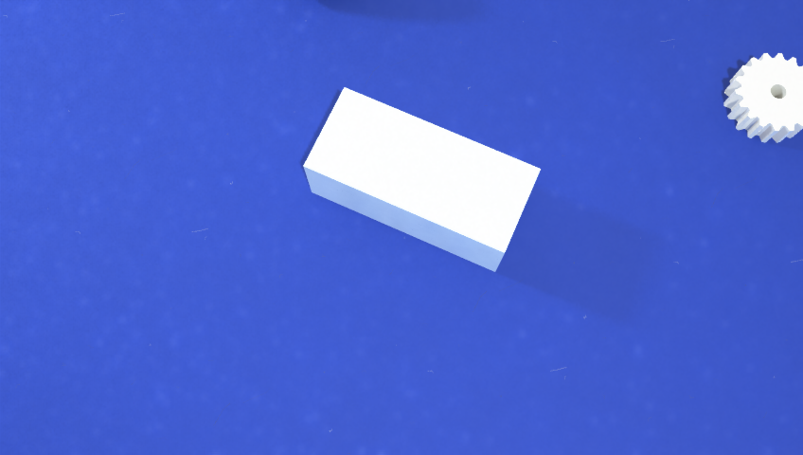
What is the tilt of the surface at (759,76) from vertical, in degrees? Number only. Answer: 90
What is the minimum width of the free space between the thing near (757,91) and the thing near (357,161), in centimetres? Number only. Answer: 15.1
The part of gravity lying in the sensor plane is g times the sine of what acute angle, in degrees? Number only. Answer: 17
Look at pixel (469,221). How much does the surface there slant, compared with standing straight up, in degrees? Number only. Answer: 90
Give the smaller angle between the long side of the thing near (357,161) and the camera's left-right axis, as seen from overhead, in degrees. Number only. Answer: 24
